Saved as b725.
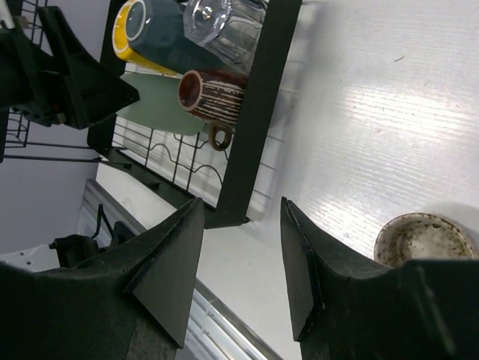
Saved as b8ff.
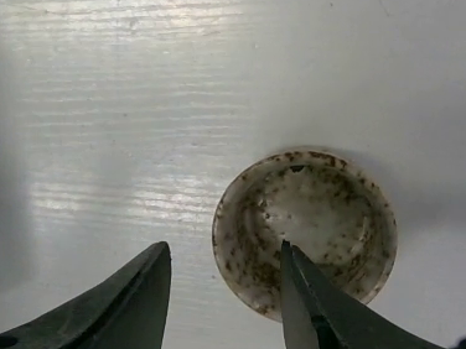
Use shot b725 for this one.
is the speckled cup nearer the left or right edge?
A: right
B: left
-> A
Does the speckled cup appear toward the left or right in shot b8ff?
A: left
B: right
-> B
